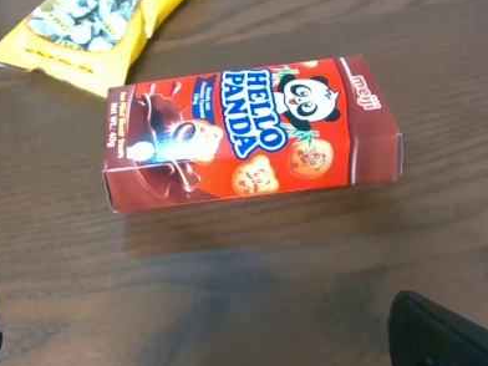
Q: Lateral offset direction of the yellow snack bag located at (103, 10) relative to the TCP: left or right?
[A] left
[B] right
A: A
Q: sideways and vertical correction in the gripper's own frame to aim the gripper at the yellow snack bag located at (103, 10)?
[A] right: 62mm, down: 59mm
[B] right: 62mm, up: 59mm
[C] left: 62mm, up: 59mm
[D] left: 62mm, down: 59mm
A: C
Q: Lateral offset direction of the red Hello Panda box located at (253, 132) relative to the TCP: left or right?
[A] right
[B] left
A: A
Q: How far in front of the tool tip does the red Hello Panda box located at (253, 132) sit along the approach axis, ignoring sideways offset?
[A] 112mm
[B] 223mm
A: A
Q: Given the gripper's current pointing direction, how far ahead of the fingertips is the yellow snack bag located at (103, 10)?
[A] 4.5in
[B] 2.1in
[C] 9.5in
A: C
